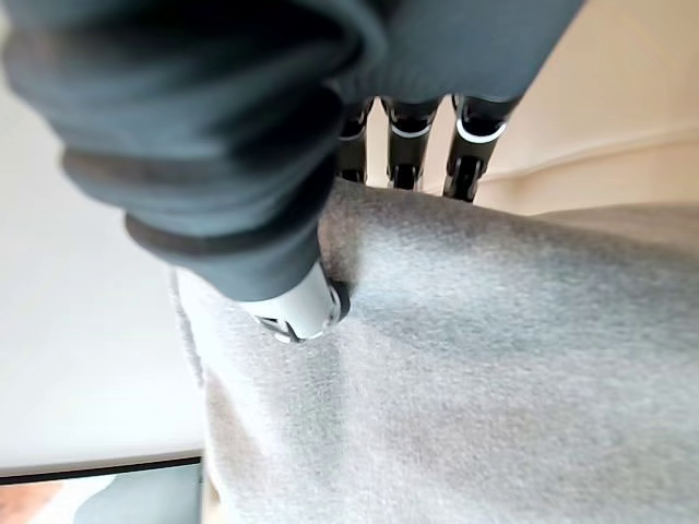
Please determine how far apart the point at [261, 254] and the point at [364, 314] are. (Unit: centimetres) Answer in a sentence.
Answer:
I'd say 6.4 cm.
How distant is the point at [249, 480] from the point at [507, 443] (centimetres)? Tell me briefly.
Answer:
9.1 cm or so.
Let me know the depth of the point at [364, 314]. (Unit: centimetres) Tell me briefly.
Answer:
12.2 cm from the camera.
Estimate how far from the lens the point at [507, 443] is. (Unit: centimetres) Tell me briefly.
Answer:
About 11.5 cm from the camera.
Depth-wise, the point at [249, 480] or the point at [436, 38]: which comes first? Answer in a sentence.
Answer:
The closer one is the point at [436, 38].
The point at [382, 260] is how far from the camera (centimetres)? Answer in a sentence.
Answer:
Its depth is about 11.8 cm.
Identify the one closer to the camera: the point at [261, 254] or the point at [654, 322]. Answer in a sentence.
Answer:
That would be the point at [261, 254].
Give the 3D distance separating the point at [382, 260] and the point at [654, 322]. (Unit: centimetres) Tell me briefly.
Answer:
Roughly 9.1 cm.
